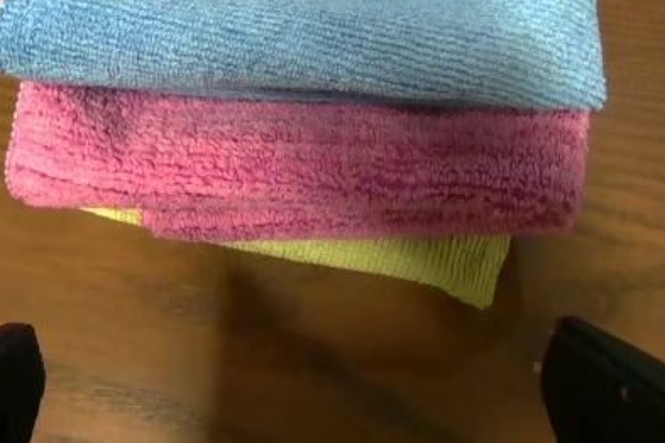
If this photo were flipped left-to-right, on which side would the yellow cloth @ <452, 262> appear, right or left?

left

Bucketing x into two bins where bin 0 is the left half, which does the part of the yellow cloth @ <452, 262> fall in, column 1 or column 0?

column 1

